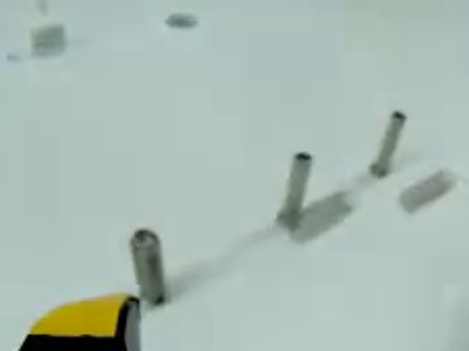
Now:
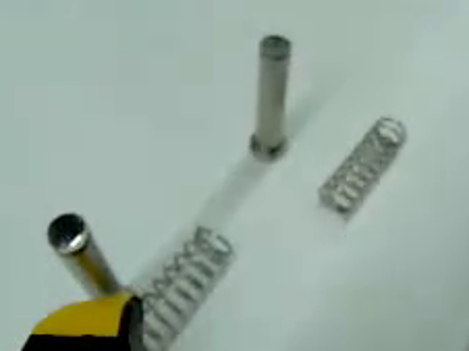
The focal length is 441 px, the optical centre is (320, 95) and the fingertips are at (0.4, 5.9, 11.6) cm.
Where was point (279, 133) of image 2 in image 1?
[387, 165]
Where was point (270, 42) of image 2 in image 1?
[394, 116]
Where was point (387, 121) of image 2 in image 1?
[446, 172]
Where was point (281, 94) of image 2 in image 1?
[394, 145]
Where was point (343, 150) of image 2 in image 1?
[415, 180]
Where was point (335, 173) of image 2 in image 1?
[406, 189]
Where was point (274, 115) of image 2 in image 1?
[388, 155]
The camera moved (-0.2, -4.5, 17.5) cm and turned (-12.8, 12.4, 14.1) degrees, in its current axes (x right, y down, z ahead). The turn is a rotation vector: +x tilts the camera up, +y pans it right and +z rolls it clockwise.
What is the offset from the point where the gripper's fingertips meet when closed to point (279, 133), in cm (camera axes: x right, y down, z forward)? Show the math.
In image 1: (387, 165)
Lens distortion: small
Corrected for the turn = (387, 165) rotated by (12.8, -12.4, -14.1) degrees = (294, 60)
Disparity in y = 60 - 133 = -73 px
Pixels from centre = 60 - 95 = -35 px
Depth = (focal length · move down - pixels from centre · move ahead) / disparity = (441 · (-4.5) - (-35) · 17.5) / (-73) = (-1984.5 - (-612.5)) / (-73) = -1372 / (-73) = 18.8 cm
Right of the camera = (x - centre x) · depth / focal length = (279 - 320) · 18.8 / 441 = -1.7 cm
Down from the camera = (y - centre y) · depth / focal length = (133 - 95) · 18.8 / 441 = 1.6 cm
Offset = (right, down, depth) - fingertips = (-1.7, 1.6, 18.8) - (0.4, 5.9, 11.6) = (-2.1, -4.3, 7.2) cm
Between the fingers? no
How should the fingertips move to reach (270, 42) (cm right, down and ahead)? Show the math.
In image 1: (394, 116)
Lens distortion: small
Corrected for the turn = (394, 116) rotated by (12.8, -12.4, -14.1) degrees = (290, 11)
Disparity in y = 11 - 42 = -31 px
Pixels from centre = 11 - 95 = -84 px
Depth = (focal length · move down - pixels from centre · move ahead) / disparity = (441 · (-4.5) - (-84) · 17.5) / (-31) = (-1984.5 - (-1470)) / (-31) = -514.5 / (-31) = 16.6 cm
Right of the camera = (x - centre x) · depth / focal length = (270 - 320) · 16.6 / 441 = -1.9 cm
Down from the camera = (y - centre y) · depth / focal length = (42 - 95) · 16.6 / 441 = -2.0 cm
Offset = (right, down, depth) - fingertips = (-1.9, -2.0, 16.6) - (0.4, 5.9, 11.6) = (-2.3, -7.9, 5.0) cm
Between the fingers? no
